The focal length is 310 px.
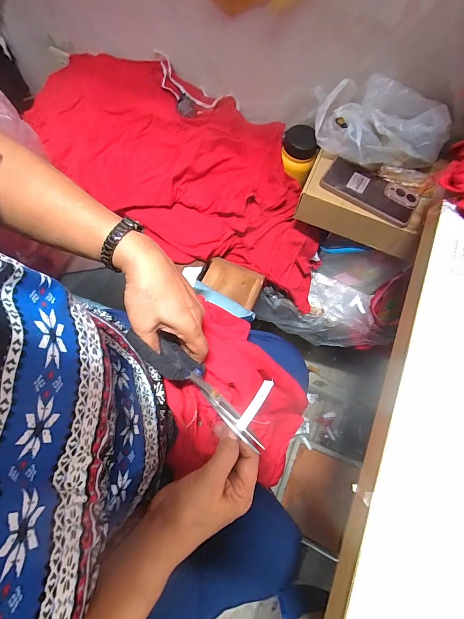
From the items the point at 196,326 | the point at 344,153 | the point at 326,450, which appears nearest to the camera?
the point at 196,326

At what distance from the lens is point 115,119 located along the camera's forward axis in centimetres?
63.5

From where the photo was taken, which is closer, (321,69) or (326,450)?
(321,69)

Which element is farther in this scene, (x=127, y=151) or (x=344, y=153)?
(x=127, y=151)

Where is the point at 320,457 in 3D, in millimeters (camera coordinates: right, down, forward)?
(247, 410, 870)

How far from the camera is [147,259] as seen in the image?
306 millimetres

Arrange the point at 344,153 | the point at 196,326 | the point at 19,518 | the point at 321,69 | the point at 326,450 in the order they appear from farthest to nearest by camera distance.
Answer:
the point at 326,450, the point at 321,69, the point at 344,153, the point at 196,326, the point at 19,518

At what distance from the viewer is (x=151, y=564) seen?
248mm

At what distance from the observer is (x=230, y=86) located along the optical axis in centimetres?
70.6

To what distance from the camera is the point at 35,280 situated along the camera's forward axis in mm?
211

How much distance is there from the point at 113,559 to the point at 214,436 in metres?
0.128

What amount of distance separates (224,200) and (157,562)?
569mm

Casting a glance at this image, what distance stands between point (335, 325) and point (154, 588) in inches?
22.93

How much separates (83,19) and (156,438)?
3.097 ft

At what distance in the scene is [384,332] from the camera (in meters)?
0.613

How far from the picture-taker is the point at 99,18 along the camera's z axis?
0.724 meters

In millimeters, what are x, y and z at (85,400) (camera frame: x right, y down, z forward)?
(-98, 61, 212)

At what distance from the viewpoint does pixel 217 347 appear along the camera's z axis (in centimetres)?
40.2

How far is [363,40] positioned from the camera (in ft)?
1.710

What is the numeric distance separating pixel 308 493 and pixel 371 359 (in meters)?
0.464

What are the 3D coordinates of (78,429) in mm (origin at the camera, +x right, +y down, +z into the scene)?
(-100, 79, 206)

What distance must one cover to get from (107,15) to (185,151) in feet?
1.353

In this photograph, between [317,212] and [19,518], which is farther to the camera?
[317,212]
